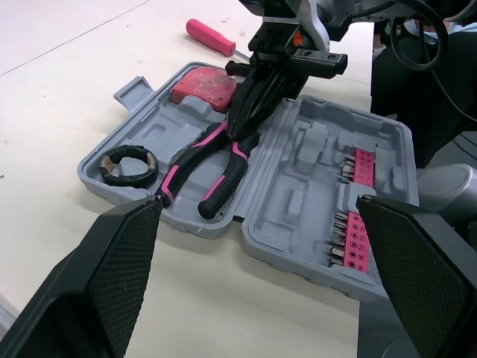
Width-wise, the black tape roll comes in at 0.044 meters.
Checking the black tape roll against the pink handle near 207,36, the farther from the camera turns out to be the pink handle.
The actual distance between the black tape roll near 112,158 and the pink handle near 207,36 is close to 0.266 meters.
